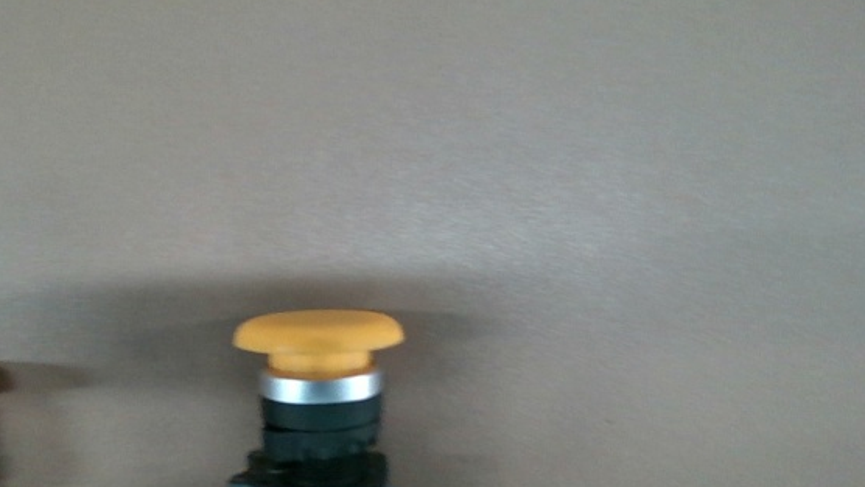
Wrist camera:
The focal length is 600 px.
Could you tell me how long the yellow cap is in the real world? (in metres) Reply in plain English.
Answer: It comes to about 0.04 meters.
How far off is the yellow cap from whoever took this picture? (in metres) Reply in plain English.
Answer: 0.14 meters from the camera.
